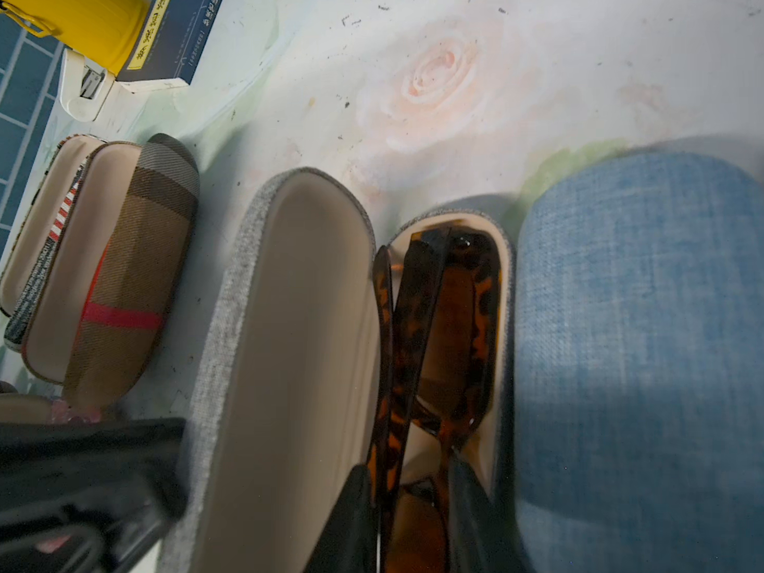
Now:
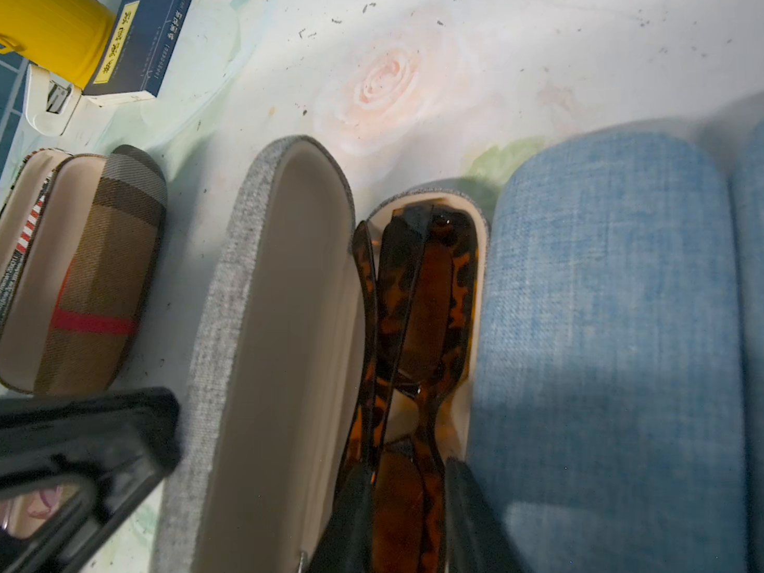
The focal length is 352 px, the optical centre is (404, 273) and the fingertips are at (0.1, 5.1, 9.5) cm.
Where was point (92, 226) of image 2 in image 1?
[126, 218]
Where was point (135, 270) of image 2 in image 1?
[166, 264]
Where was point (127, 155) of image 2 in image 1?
[162, 144]
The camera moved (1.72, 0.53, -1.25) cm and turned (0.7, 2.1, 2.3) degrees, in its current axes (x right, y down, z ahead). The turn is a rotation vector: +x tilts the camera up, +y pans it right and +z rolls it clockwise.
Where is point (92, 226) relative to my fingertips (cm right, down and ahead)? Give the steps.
In image 1: (126, 218)
Lens distortion: small
Without the rotation = (126, 218) rotated by (-0.7, -2.1, -2.3) degrees = (103, 233)
Parallax in x = 103 - 92 = 11 px
Pixels from centre = 103 - 404 = -301 px
Depth = (focal length * move right - pixels from centre * move ahead) / parallax = (352 * 1.72 - (-301) * (-1.25)) / 11 = (605.44 - 376.25) / 11 = 229.19 / 11 = 20.8 cm
Right of the camera ~ -18.5 cm
Down from the camera ~ -2.6 cm
Offset = (right, down, depth) - fingertips = (-18.5, -2.6, 20.8) - (0.1, 5.1, 9.5) = (-18.6, -7.7, 11.3) cm
Between the fingers? no
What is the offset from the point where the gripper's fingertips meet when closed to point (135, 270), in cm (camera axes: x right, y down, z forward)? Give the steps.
In image 1: (166, 264)
Lens distortion: small
Without the rotation = (166, 264) rotated by (-0.7, -2.1, -2.3) degrees = (147, 278)
Parallax in x = 147 - 135 = 12 px
Pixels from centre = 147 - 404 = -257 px
Depth = (focal length * move right - pixels from centre * move ahead) / parallax = (352 * 1.72 - (-257) * (-1.25)) / 12 = (605.44 - 321.25) / 12 = 284.19 / 12 = 23.7 cm
Right of the camera = (x - centre x) * depth / focal length = (135 - 404) * 23.7 / 352 = -18.1 cm
Down from the camera = (y - centre y) * depth / focal length = (270 - 273) * 23.7 / 352 = -0.2 cm
Offset = (right, down, depth) - fingertips = (-18.1, -0.2, 23.7) - (0.1, 5.1, 9.5) = (-18.2, -5.3, 14.2) cm
Between the fingers? no
